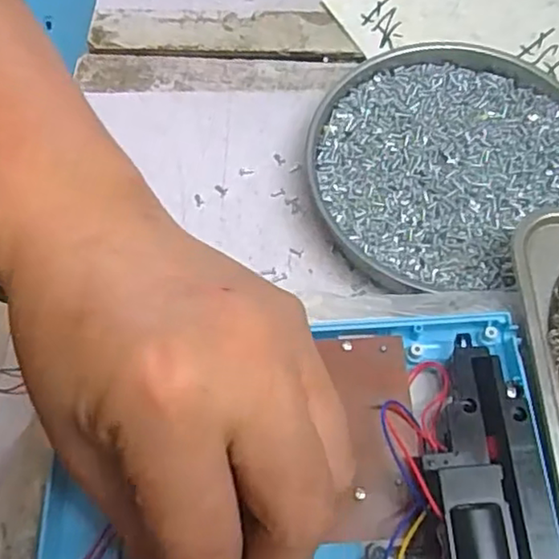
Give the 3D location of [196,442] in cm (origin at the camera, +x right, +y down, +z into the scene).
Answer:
(-1.9, 3.8, 15.3)

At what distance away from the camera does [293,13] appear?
0.355m

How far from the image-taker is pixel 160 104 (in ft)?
1.102

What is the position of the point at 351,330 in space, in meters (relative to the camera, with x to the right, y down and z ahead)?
(0.027, 0.019, 0.236)

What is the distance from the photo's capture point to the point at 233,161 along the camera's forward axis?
318mm

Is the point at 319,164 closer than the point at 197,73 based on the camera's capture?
Yes

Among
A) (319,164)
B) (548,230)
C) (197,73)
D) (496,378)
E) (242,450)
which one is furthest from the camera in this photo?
(197,73)

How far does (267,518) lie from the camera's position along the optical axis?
0.167 meters

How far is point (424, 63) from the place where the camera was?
12.59 inches

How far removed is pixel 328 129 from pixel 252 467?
0.187m

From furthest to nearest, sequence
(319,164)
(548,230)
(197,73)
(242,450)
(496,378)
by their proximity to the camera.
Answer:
(197,73) > (319,164) > (548,230) > (496,378) > (242,450)

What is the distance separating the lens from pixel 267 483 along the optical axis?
164mm

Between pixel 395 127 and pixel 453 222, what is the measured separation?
0.192 feet

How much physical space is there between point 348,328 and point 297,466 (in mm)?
82

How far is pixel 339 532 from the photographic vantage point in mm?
212

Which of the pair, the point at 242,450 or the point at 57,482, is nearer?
the point at 242,450

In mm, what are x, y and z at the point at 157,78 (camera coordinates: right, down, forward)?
(-65, -108, 343)

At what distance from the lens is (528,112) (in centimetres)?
30.6

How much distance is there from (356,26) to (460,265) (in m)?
0.156

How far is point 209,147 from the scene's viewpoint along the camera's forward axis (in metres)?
0.323

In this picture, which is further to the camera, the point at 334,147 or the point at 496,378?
the point at 334,147

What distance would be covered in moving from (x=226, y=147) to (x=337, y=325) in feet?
0.426

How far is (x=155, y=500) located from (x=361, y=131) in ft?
0.689
